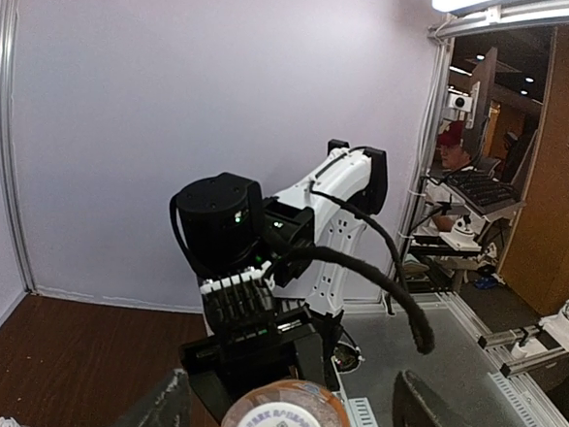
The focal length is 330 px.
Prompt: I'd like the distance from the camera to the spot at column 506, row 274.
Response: 2574 mm

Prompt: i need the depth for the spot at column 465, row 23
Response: 503 mm

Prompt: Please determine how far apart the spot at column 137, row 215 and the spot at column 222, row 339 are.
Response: 596 mm

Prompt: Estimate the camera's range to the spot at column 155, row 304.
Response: 775 mm

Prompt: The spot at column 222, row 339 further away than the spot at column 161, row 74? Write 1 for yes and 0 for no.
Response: 0

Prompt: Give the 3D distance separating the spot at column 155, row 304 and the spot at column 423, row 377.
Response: 671 mm

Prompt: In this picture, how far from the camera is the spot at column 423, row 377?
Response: 607 mm

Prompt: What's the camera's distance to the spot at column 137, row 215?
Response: 708 mm

